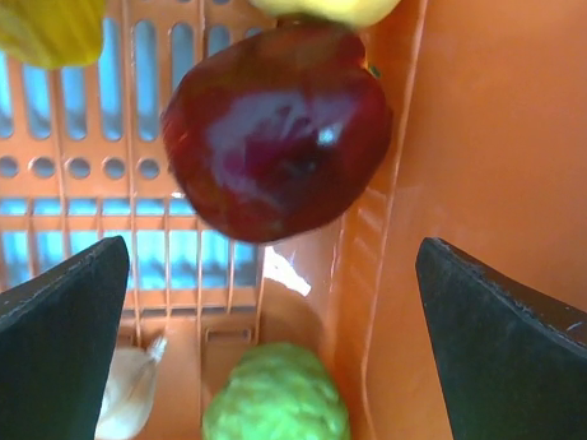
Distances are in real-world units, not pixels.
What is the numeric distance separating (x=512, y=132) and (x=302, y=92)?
0.211ft

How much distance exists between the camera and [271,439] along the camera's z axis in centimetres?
20.9

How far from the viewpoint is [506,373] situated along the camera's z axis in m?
0.095

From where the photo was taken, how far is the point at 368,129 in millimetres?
176

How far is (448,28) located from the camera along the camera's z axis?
185 millimetres

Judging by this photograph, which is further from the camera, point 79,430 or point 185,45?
point 185,45

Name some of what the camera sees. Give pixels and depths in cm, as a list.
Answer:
- orange basket (492, 137): 16.7 cm
- dark red apple (278, 129): 16.5 cm

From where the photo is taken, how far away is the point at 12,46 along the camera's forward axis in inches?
5.88

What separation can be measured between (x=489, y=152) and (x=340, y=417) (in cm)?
13.1

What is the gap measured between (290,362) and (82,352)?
0.127 metres

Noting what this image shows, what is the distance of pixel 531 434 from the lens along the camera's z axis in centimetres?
8.6

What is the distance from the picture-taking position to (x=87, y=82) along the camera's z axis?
21.6cm

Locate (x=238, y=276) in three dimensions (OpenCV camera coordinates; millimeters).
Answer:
(-29, 29, 256)

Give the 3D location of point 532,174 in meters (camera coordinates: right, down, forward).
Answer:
(0.068, -0.013, 0.152)

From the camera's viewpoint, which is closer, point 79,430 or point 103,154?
point 79,430

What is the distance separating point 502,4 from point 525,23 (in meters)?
0.012

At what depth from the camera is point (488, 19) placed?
0.168 m

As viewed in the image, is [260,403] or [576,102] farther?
[260,403]
